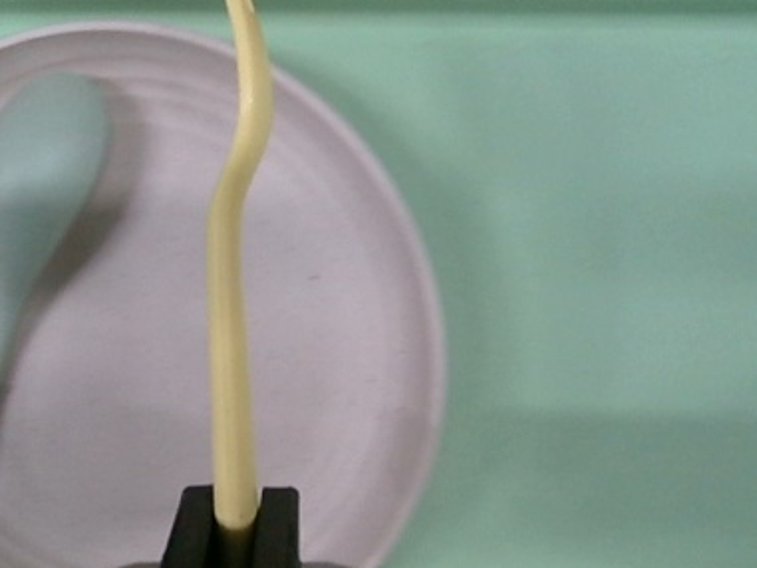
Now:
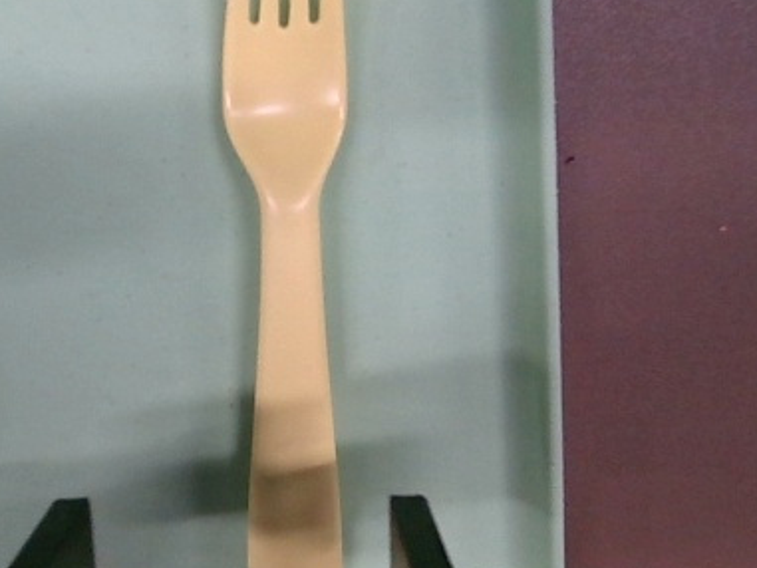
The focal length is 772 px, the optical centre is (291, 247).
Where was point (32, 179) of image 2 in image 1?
[684, 255]
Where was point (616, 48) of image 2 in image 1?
out of view
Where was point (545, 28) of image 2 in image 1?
out of view
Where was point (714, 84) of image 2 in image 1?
out of view
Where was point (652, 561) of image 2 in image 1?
out of view
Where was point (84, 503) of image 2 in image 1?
on the gripper
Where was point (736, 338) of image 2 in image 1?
out of view
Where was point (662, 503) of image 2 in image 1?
out of view
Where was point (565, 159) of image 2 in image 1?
out of view
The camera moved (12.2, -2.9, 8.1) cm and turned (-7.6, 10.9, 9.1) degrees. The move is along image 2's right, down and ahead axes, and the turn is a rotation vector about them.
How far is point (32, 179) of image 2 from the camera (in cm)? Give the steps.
In image 1: (684, 255)
Lens distortion: small
Corrected for the turn = (684, 255) rotated by (7.6, -10.9, -9.1) degrees = (506, 108)
Shift in x = 506 - 32 = 474 px
Pixels from centre = 506 - 291 = 215 px
Depth = (focal length × move right - pixels from centre × move ahead) / shift = (772 × 12.2 - 215 × 8.1) / 474 = (9418.4 - 1741.5) / 474 = 7676.9 / 474 = 16.2 cm
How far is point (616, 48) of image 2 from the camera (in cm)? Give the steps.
In image 1: out of view, so can't triangulate
Depth ≈ 16.6 cm
